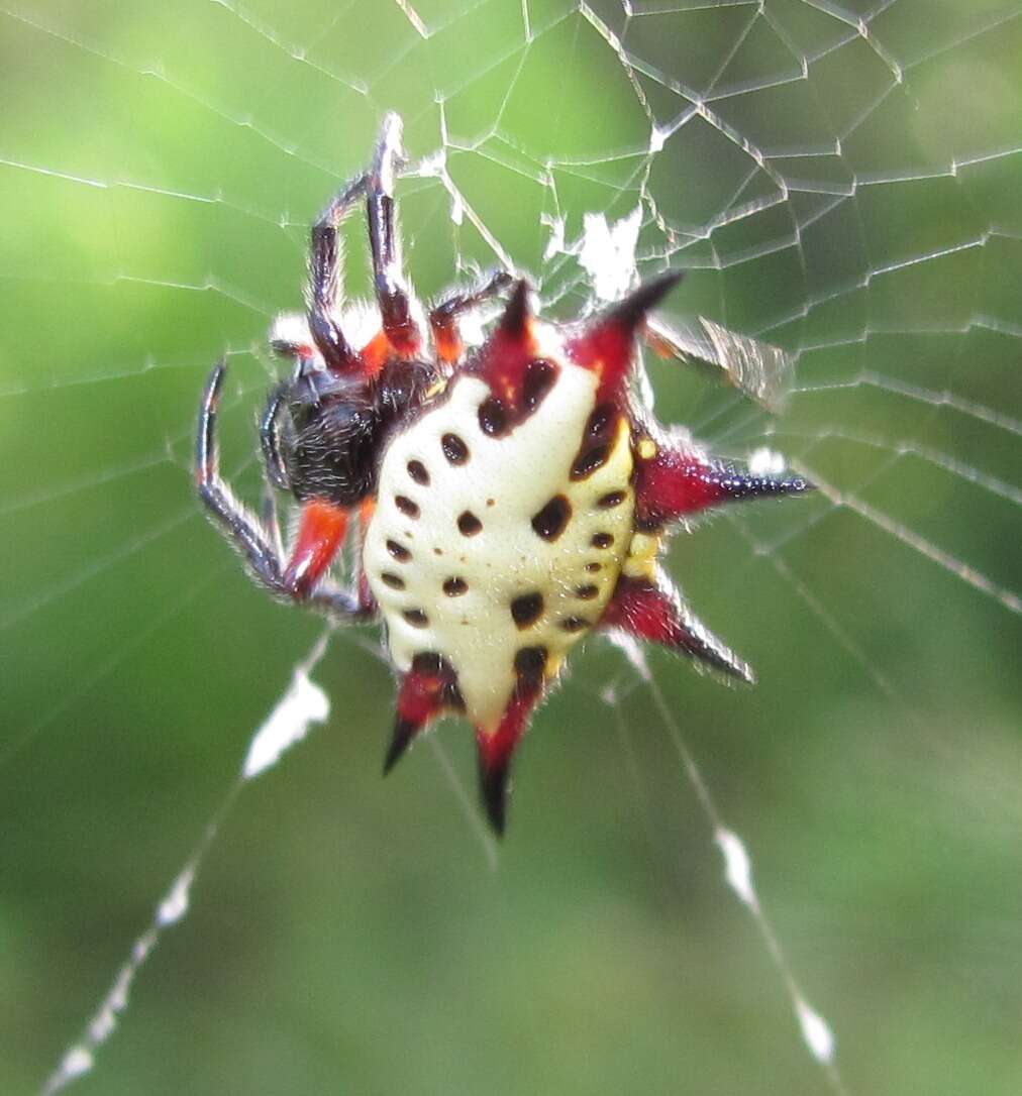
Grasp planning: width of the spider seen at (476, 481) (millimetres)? 13 mm
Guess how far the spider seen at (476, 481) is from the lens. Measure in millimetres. 40 mm
